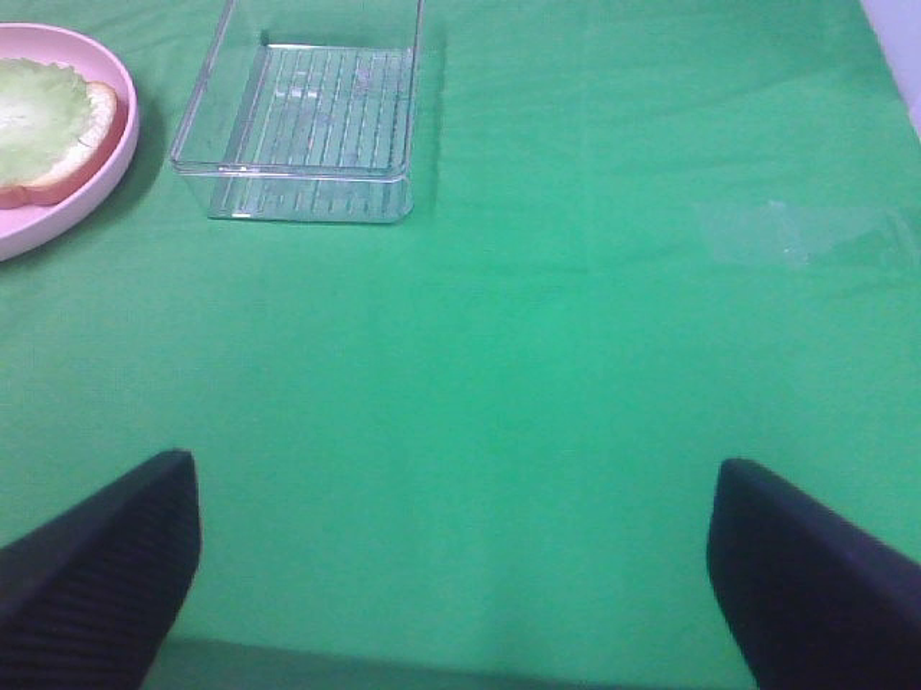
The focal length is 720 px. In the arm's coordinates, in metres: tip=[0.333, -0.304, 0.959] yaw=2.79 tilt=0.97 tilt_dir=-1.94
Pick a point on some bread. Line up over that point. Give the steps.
Bread: at (78, 164)
Going straight down, the gripper lands at: (432, 688)
Offset right in the image ≈ -0.211 m
Offset up in the image ≈ 0.274 m
Image right, in the arm's axes = (cos(yaw), sin(yaw)) = (cos(2.79), sin(2.79)) = (-0.939, 0.344)
Image up, in the arm's axes = (-sin(yaw), cos(yaw)) = (-0.344, -0.939)
Move = offset right × image right + offset up × image up = -0.211 × (-0.939, 0.344) + 0.274 × (-0.344, -0.939) = (0.104, -0.330) m
New position = tip + move = (0.333, -0.304) + (0.104, -0.330) = (0.437, -0.634) m
Distance to move = √(0.104² + (-0.330)²) = 0.346 m
Lined up to begin with (within 0.02 m)? 0.346 ≥ 0.02, so no
